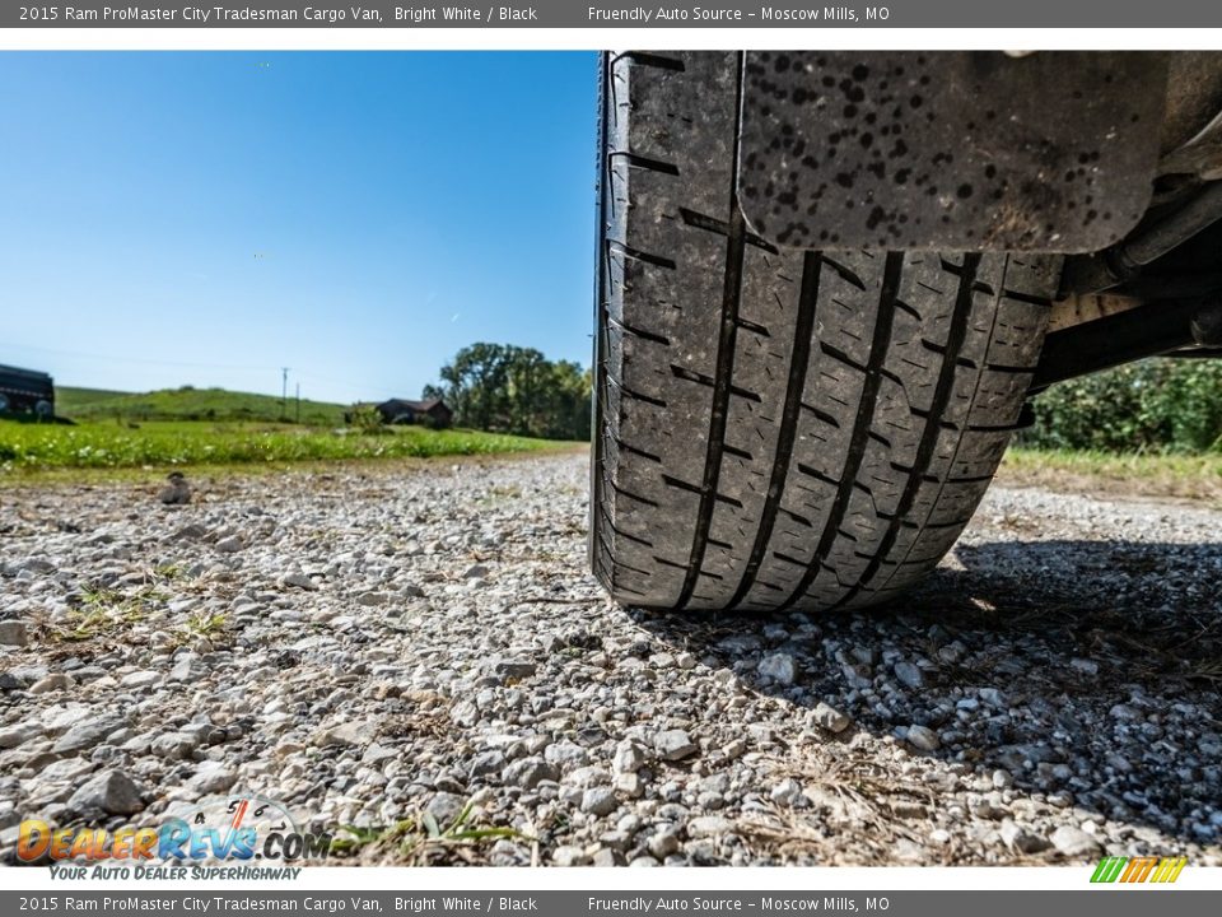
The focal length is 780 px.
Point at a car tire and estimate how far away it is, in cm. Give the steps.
Pixel: (778, 373)
Edges: (606, 56), (900, 591)
Size in the image = √((900 - 606)² + (591 - 56)²) = 610 px
Actual size ≈ 27.8 cm
Distance = focal length × actual size / size in the image = 780 × 27.8 / 610 = 35.5 cm
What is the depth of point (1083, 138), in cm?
25.3
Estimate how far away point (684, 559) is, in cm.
42.6
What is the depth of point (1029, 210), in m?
0.258
